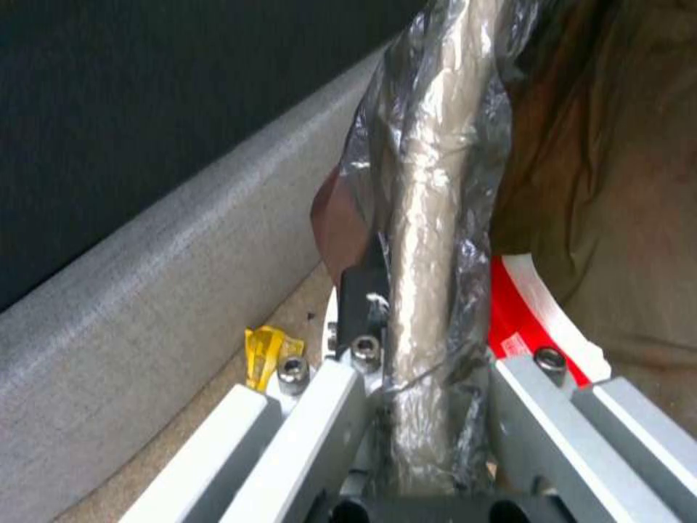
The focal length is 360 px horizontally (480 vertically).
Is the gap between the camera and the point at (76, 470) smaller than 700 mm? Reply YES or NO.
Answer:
YES
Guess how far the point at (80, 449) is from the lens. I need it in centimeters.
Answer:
About 32.4 cm
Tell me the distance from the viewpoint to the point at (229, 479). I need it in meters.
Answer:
About 0.075 m
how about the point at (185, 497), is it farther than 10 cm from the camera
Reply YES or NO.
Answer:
NO
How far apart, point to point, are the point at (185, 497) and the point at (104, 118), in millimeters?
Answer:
About 222 mm
